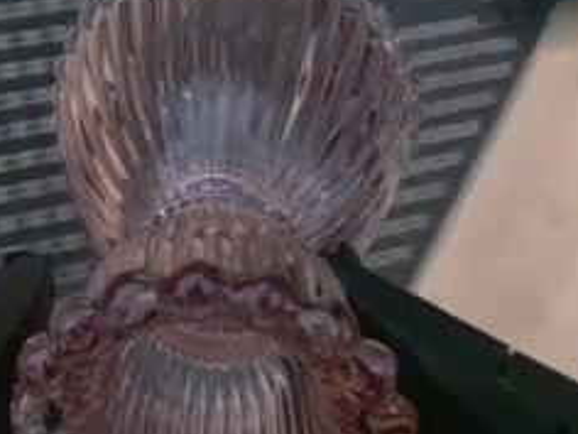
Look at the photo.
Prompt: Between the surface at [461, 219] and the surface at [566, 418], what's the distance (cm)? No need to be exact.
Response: Approx. 47 cm.

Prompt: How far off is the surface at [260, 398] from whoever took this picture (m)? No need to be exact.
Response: Approx. 0.09 m.

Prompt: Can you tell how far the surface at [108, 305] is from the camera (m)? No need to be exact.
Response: Approx. 0.08 m.

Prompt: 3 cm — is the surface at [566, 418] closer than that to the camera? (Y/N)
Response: N.

